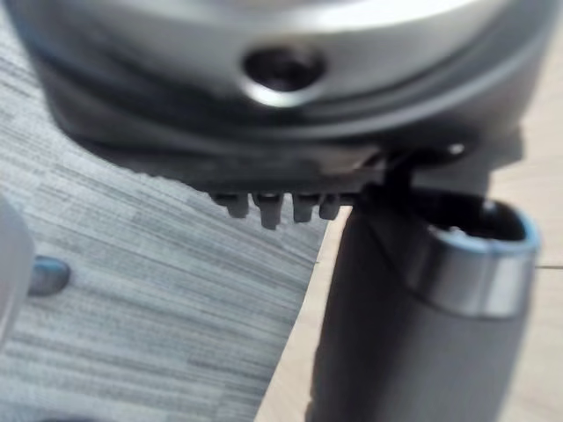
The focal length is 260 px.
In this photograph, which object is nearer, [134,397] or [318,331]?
[134,397]

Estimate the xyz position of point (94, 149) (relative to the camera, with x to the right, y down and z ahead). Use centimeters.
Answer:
(-4.6, -1.9, 6.1)

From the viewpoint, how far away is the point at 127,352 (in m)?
0.471

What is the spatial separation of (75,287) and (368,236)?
555 millimetres

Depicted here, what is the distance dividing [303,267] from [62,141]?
1.747 feet

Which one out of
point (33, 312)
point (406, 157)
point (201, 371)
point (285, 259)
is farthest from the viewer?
point (285, 259)

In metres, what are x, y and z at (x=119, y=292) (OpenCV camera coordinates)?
(-0.314, 0.113, 0.472)

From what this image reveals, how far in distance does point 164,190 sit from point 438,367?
1.845 ft

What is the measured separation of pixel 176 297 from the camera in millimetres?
515

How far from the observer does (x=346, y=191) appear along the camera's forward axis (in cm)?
7.2

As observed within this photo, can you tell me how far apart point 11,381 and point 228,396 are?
357mm

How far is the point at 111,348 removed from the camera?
460mm

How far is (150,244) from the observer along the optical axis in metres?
0.502

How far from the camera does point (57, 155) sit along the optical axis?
443mm

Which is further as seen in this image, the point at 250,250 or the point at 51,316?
the point at 250,250

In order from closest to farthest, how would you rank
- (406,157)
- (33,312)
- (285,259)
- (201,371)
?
(406,157) → (33,312) → (201,371) → (285,259)

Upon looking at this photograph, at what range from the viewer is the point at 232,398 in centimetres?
54.6

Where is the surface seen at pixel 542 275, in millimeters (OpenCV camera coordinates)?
(263, 48, 276)

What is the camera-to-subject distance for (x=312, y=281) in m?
0.655

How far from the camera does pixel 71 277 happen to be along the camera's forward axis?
44.1 cm

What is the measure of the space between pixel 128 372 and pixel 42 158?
39.7 centimetres

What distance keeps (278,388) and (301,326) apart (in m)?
0.140

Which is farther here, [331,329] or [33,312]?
[33,312]
